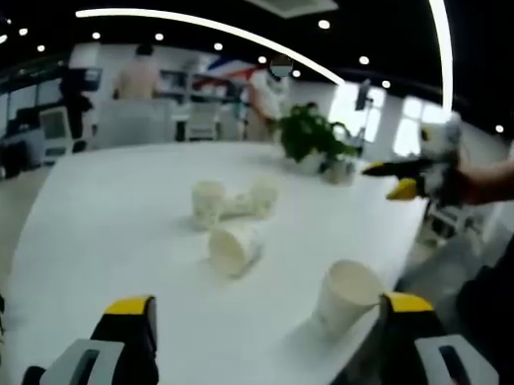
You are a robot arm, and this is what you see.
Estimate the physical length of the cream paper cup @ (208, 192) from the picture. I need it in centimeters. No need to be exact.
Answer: I make the cream paper cup @ (208, 192) about 10 cm.
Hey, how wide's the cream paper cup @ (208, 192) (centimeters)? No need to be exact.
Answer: 6 cm wide.
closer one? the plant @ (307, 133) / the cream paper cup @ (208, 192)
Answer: It's the cream paper cup.
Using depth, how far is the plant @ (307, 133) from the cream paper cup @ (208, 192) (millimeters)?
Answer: Best guess: 563 mm.
